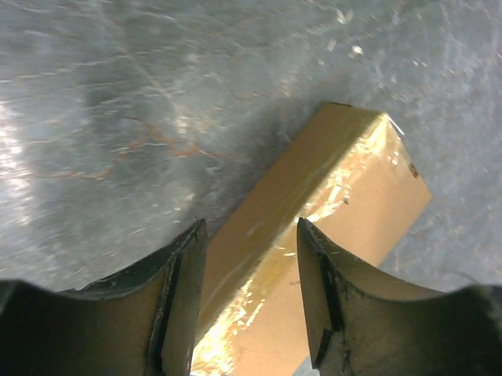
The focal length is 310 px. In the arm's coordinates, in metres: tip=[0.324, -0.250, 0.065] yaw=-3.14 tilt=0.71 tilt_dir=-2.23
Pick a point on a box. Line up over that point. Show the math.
Box: at (329, 212)
Spot straight below the gripper: (211, 195)
Error right in the image ≈ 0.054 m
Error up in the image ≈ -0.004 m
Image right, in the arm's axes = (cos(yaw), sin(yaw)) = (cos(-3.14), sin(-3.14)) = (-1.000, -0.002)
Image up, in the arm's axes = (-sin(yaw), cos(yaw)) = (0.002, -1.000)
Move = error right × image right + error up × image up = 0.054 × (-1.000, -0.002) + (-0.004) × (0.002, -1.000) = (-0.054, 0.004) m
Target = tip + move = (0.324, -0.250) + (-0.054, 0.004) = (0.270, -0.246) m
Distance to move = √((-0.054)² + 0.004²) = 0.054 m
Lined up before the move (within 0.02 m)? 0.054 ≥ 0.02, so no
